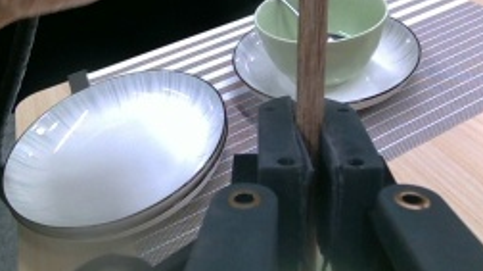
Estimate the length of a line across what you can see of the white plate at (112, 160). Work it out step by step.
Physical span ≈ 16.9 cm
Opposite edges: (10, 205), (222, 110)
Span in pixels = sqrt((222 - 10)^2 + (205 - 110)^2) = 232 px
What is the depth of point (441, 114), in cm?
36.1
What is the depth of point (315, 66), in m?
0.090
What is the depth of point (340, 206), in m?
0.077
